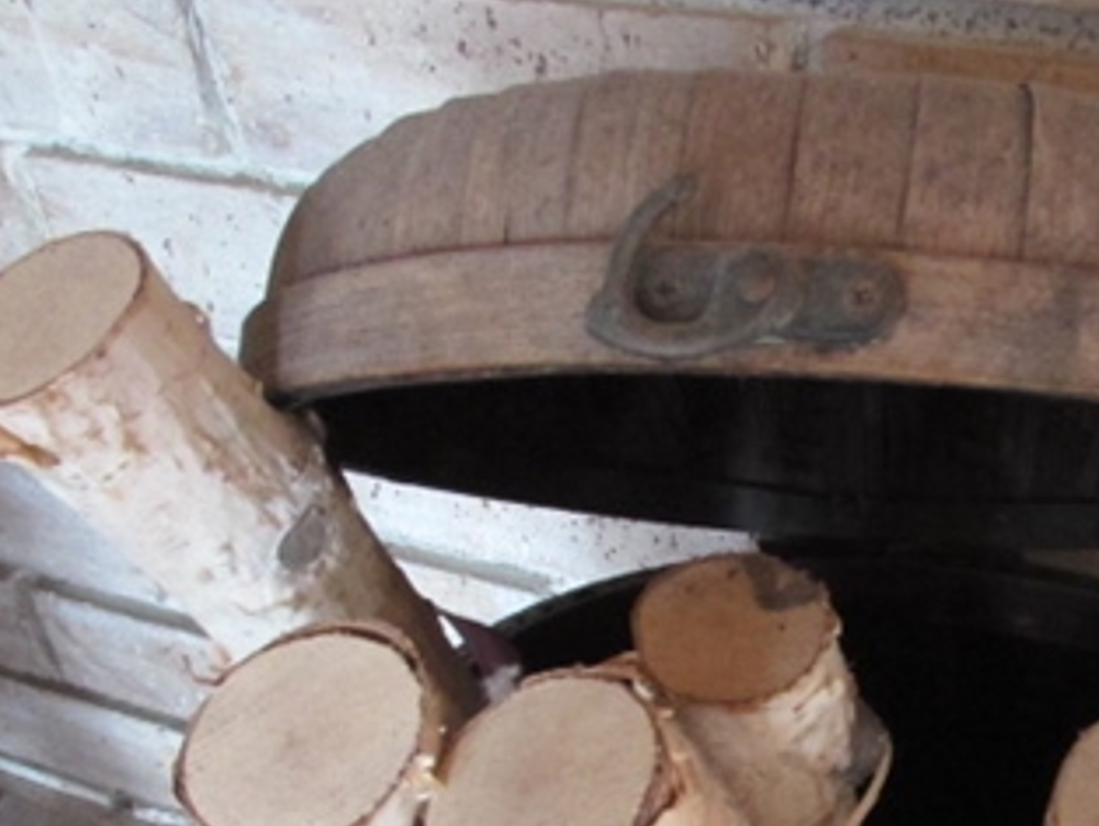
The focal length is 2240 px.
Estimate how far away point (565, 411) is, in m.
0.873
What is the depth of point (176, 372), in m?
0.643
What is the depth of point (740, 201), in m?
0.615
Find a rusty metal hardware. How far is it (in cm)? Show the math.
Position in the image: (733, 292)
Endpoints: (603, 285), (904, 302)
Span in pixels = √((904 − 603)² + (302 − 285)²) = 301 px
Real span ≈ 8.1 cm
Depth = focal length × real span ÷ span in pixels = 2240 × 8.1 ÷ 301 = 60.3 cm
